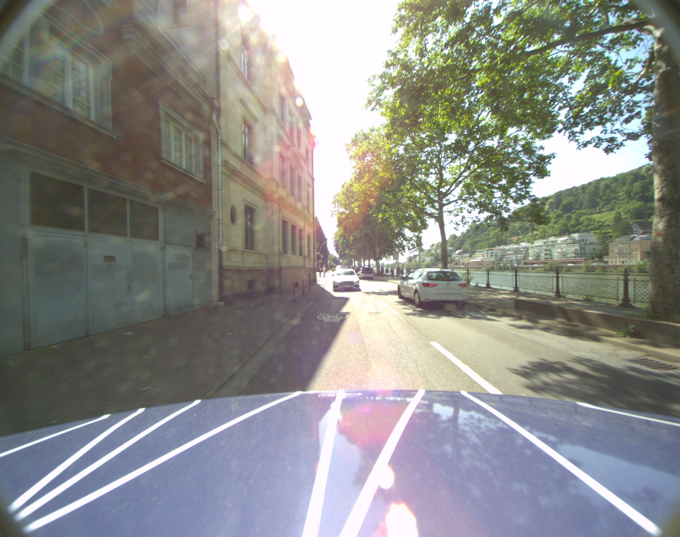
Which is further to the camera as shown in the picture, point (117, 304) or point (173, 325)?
point (173, 325)

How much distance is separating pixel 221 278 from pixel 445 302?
8051 mm

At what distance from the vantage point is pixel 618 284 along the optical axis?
8371 millimetres

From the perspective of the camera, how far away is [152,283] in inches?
265

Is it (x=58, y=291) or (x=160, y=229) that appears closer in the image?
(x=58, y=291)

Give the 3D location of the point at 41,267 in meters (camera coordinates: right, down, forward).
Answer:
(-5.65, -0.07, 4.50)

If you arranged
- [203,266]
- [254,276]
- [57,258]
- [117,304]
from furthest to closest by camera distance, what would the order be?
[254,276]
[203,266]
[117,304]
[57,258]

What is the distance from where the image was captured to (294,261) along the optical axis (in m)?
16.5

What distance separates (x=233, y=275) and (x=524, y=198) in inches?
783

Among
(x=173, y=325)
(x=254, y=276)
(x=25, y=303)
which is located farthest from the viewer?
(x=254, y=276)

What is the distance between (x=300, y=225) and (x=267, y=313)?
1040 centimetres

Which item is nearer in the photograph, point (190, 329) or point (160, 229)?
point (190, 329)

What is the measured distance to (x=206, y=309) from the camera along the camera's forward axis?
8797mm

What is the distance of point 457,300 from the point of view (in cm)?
737

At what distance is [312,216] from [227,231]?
13.7 meters

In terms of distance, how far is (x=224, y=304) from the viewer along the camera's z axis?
30.3ft

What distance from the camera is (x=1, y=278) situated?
156 inches

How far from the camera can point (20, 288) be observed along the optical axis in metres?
4.22

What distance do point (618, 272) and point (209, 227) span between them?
14.9 meters

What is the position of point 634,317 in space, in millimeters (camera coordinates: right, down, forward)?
(7297, 1144, 5952)

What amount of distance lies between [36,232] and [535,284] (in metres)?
17.0

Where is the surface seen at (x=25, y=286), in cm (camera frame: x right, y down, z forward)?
(-565, 27, 427)

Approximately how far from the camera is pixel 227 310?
9.23 m
